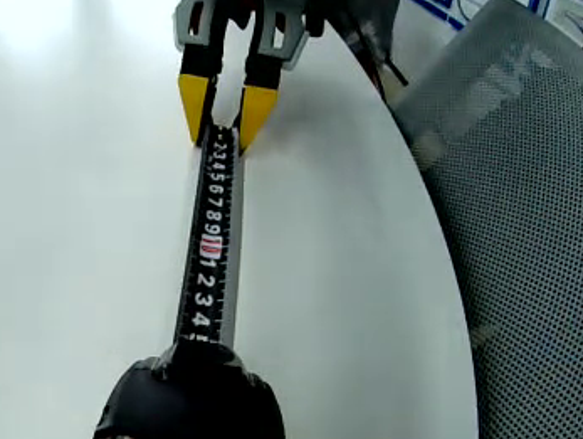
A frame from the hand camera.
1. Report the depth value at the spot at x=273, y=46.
213 mm
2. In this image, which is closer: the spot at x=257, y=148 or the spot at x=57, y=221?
The spot at x=57, y=221
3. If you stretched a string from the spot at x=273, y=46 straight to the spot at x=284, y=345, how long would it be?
178 mm
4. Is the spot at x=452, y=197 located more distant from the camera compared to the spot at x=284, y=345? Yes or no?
Yes
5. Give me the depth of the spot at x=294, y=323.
163 mm
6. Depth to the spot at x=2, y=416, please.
98 mm
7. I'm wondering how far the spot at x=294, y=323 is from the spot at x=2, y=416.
144 mm
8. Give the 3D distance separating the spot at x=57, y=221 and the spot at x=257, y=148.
135 mm
